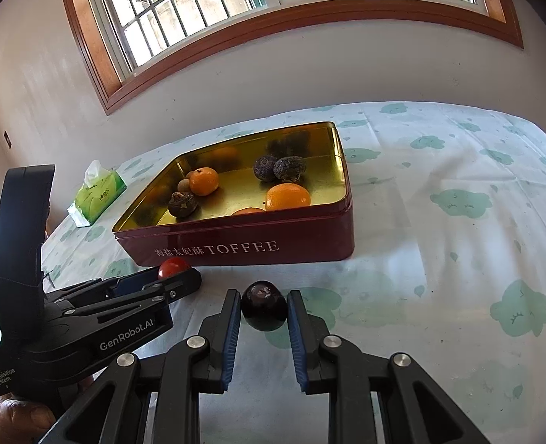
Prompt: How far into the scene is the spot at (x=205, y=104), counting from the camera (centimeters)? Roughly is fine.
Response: around 68 centimeters

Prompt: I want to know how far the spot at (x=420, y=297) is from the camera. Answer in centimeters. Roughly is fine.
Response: around 13 centimeters

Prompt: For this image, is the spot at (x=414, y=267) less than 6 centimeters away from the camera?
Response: no

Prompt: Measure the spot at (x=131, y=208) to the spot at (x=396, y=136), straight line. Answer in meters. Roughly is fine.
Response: around 0.38 meters

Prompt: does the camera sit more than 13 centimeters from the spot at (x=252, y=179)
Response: yes

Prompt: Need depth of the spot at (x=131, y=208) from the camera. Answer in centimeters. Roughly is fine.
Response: around 24 centimeters

